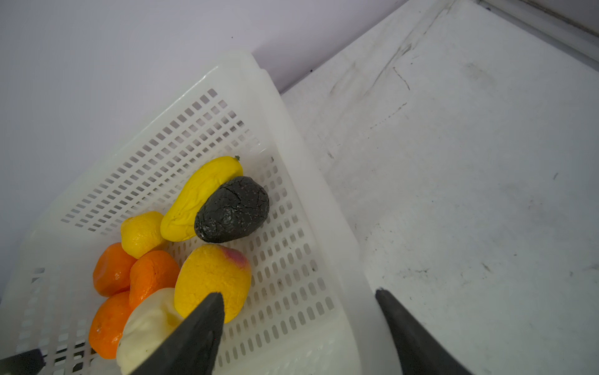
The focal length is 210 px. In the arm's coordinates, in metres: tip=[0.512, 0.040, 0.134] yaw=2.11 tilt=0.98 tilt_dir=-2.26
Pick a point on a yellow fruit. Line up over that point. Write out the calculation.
Yellow fruit: pixel (215, 270)
Going straight down, the gripper lands at: (351, 292)
Gap right in the image ≈ -0.097 m
Gap up in the image ≈ 0.017 m
Image right, in the arm's axes = (cos(yaw), sin(yaw)) = (cos(2.11), sin(2.11)) = (-0.513, 0.858)
Image up, in the arm's axes = (-sin(yaw), cos(yaw)) = (-0.858, -0.513)
Move = gap right × image right + gap up × image up = -0.097 × (-0.513, 0.858) + 0.017 × (-0.858, -0.513) = (0.035, -0.092) m
New position = tip + move = (0.512, 0.040) + (0.035, -0.092) = (0.547, -0.052) m
Distance to move = √(0.035² + (-0.092)²) = 0.098 m
Lined up to begin with (within 0.02 m)? 0.098 ≥ 0.02, so no
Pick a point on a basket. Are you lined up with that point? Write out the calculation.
Basket: pixel (309, 326)
Going straight down, the gripper lands at: (351, 292)
Gap right in the image ≈ -0.038 m
Gap up in the image ≈ -0.025 m
Image right, in the arm's axes = (cos(yaw), sin(yaw)) = (cos(2.11), sin(2.11)) = (-0.513, 0.858)
Image up, in the arm's axes = (-sin(yaw), cos(yaw)) = (-0.858, -0.513)
Move = gap right × image right + gap up × image up = -0.038 × (-0.513, 0.858) + (-0.025) × (-0.858, -0.513) = (0.041, -0.020) m
New position = tip + move = (0.512, 0.040) + (0.041, -0.020) = (0.553, 0.020) m
Distance to move = √(0.041² + (-0.020)²) = 0.046 m
Lined up (within 0.02 m)? 0.046 ≥ 0.02, so no
